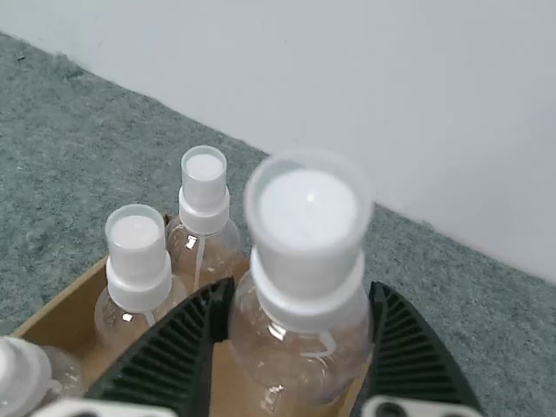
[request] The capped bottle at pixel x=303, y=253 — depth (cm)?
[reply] 7.6cm
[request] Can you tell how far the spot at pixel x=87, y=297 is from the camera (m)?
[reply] 0.230m
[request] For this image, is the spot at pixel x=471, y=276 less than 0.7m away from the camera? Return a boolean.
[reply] true
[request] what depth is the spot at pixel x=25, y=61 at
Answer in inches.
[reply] 16.6in
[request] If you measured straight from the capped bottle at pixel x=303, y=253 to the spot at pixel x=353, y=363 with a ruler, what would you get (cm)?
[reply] 5.0cm
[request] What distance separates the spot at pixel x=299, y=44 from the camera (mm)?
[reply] 311mm
